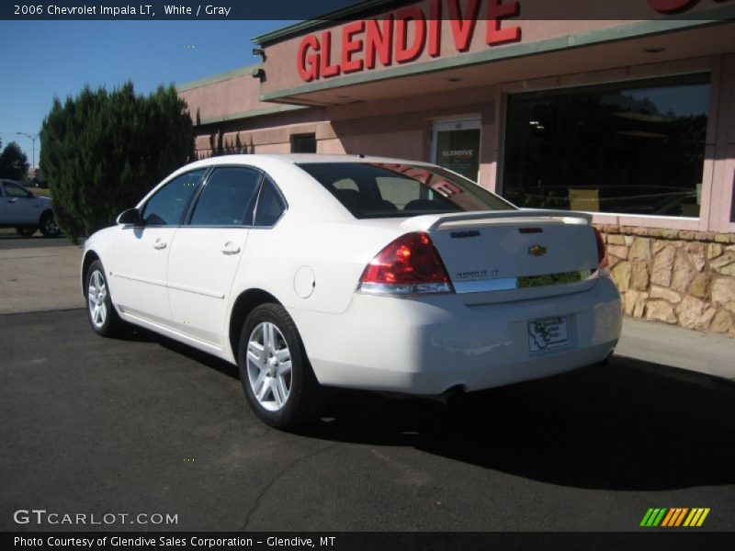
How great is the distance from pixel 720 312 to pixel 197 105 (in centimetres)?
1363

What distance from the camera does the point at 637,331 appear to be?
7.25 meters

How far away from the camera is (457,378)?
3441 millimetres

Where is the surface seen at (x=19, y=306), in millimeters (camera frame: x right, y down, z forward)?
(-3960, 350, 7957)

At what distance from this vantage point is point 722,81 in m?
7.22

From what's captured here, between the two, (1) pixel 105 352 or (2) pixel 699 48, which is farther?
(2) pixel 699 48

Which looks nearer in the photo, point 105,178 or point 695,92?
point 695,92

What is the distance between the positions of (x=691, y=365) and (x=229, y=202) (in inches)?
160

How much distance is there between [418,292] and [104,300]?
153 inches

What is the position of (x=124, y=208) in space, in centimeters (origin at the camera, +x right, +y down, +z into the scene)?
(-478, -133, 1374)

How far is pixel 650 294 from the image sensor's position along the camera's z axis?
25.9 feet

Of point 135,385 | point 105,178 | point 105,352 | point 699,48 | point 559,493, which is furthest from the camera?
point 105,178

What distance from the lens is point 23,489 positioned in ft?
11.0

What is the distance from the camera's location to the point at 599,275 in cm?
421

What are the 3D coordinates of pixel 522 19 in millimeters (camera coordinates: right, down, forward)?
(1708, -2824, 7711)

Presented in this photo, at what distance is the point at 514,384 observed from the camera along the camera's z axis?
373 centimetres

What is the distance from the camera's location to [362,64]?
991 cm

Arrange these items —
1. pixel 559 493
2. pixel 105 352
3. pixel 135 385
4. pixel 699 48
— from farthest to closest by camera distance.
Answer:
pixel 699 48, pixel 105 352, pixel 135 385, pixel 559 493

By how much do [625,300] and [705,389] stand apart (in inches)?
119

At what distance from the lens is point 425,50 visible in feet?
29.3

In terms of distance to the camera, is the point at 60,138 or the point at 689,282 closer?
the point at 689,282

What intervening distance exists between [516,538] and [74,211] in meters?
12.7

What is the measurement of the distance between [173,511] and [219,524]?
26 centimetres
